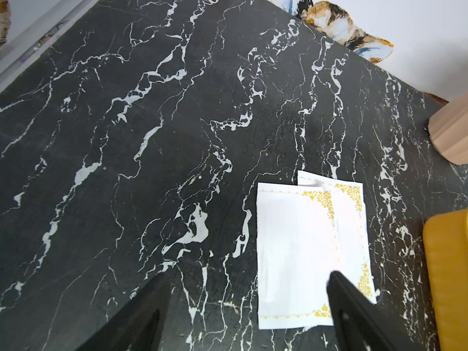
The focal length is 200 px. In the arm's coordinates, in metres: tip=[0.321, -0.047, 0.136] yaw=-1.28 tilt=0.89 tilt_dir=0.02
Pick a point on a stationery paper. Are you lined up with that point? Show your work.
Stationery paper: at (350, 218)
Spot straight below the gripper: (212, 267)
Offset right in the image ~ 0.182 m
Offset up in the image ~ 0.053 m
Image right, in the arm's axes = (cos(yaw), sin(yaw)) = (cos(-1.28), sin(-1.28)) = (0.287, -0.958)
Image up, in the arm's axes = (-sin(yaw), cos(yaw)) = (0.958, 0.287)
Move = offset right * image right + offset up * image up = 0.182 * (0.287, -0.958) + 0.053 * (0.958, 0.287) = (0.103, -0.159) m
Goal = tip + move = (0.321, -0.047) + (0.103, -0.159) = (0.424, -0.206) m
Length of the move = sqrt(0.103**2 + (-0.159)**2) = 0.189 m
Lined up (within 0.02 m)? 0.189 >= 0.02, so no
